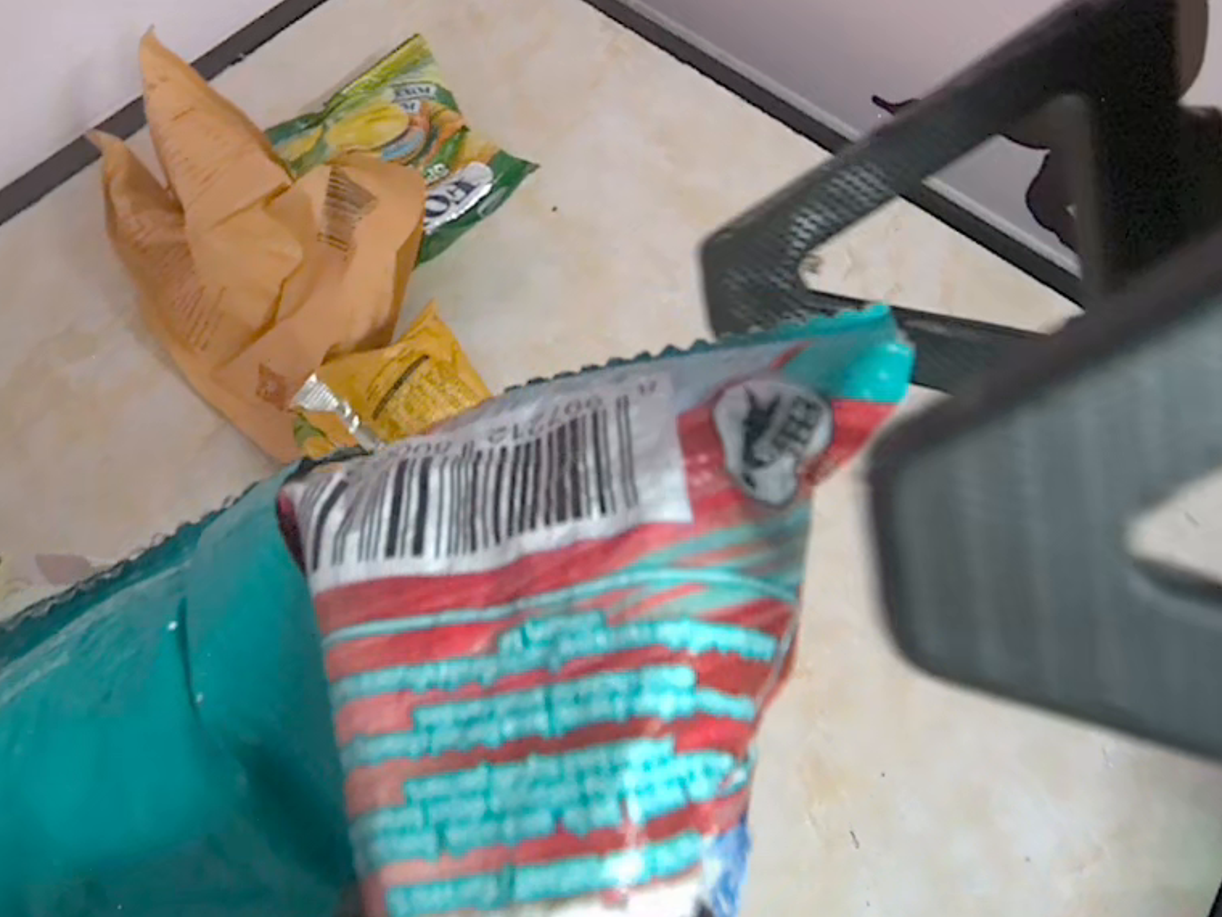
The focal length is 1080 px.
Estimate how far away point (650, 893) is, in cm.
6.8
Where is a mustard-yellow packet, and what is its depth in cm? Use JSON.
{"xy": [381, 393], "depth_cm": 53.4}
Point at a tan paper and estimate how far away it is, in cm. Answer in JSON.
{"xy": [264, 259], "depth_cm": 57.8}
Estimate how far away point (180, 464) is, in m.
0.580
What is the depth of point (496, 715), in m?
0.072
